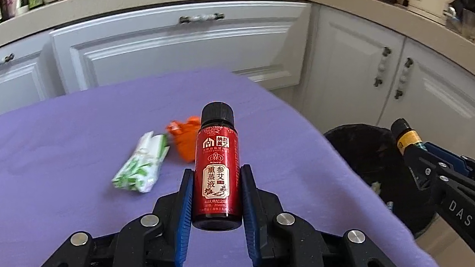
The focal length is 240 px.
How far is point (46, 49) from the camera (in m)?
0.48
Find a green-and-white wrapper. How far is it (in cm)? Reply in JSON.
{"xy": [142, 162], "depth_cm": 22.4}
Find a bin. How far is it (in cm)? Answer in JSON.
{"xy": [363, 151], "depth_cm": 43.7}
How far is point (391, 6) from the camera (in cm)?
41.5
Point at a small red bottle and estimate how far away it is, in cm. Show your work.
Pixel: (216, 170)
Edge pixels: (195, 166), (238, 166)
Span in pixels = 238 - 195 = 43 px
Physical span: about 2.1 cm
Distance = focal length * physical span / span in pixels = 240 * 2.1 / 43 = 11.7 cm
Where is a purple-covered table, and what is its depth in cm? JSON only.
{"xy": [21, 167], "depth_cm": 23.2}
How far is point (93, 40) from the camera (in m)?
0.50
